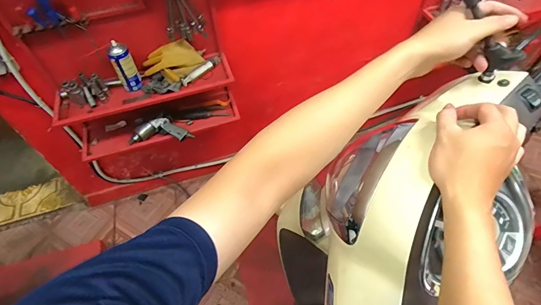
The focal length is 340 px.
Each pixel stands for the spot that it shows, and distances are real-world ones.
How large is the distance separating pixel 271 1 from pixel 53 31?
779mm

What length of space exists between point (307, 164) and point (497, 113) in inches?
8.41

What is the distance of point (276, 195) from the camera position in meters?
0.374

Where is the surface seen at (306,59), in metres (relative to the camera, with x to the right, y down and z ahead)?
(0.173, -0.441, 1.575)

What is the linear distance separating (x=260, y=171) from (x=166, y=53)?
0.957 m

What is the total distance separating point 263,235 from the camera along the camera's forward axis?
5.220 ft

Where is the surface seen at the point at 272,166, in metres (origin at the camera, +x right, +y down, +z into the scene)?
(0.002, 0.015, 0.376)

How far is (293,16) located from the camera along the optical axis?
139.4 centimetres

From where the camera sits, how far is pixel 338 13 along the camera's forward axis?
137.8 cm

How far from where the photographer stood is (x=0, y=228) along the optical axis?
201.8 cm

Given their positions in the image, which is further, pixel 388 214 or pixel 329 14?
pixel 329 14

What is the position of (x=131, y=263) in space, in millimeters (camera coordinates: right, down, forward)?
(-104, 82, 254)

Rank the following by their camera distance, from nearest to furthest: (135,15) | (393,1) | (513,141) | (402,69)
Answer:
1. (513,141)
2. (402,69)
3. (135,15)
4. (393,1)

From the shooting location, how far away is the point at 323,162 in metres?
0.407

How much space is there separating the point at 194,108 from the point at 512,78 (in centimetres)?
113.0

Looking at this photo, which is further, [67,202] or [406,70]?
[67,202]

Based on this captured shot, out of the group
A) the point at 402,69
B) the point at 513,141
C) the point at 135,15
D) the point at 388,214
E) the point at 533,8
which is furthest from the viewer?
the point at 533,8

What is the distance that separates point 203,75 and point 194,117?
21.9cm

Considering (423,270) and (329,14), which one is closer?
(423,270)

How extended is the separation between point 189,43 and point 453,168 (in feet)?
3.478

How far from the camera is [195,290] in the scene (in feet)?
0.970

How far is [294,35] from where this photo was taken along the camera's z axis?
4.850 feet

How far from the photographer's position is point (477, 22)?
1.296 feet
